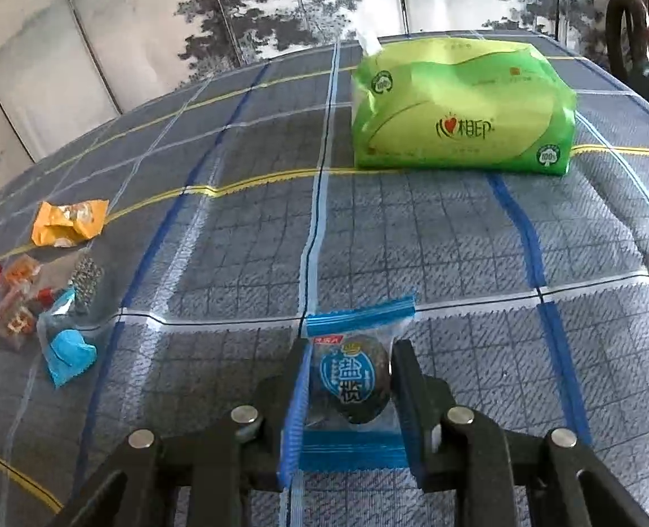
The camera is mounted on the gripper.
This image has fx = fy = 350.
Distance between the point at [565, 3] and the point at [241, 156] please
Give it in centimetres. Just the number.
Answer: 110.3
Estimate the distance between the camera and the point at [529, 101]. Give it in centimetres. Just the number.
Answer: 14.3
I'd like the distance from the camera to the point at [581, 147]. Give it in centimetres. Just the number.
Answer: 17.9
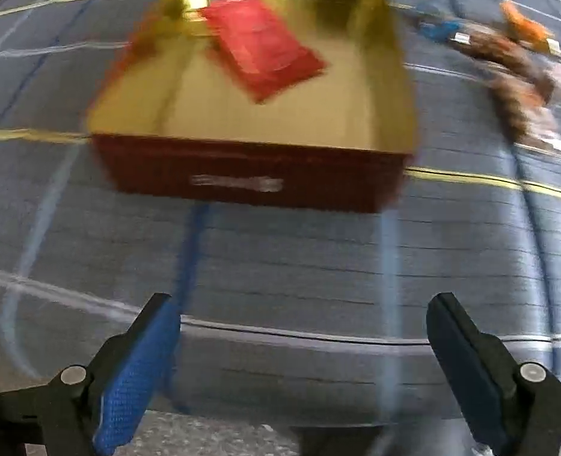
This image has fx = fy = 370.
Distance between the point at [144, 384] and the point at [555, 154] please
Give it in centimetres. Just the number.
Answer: 30.5
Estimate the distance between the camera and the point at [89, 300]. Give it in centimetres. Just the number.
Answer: 17.8
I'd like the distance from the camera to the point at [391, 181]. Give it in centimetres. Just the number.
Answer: 18.0
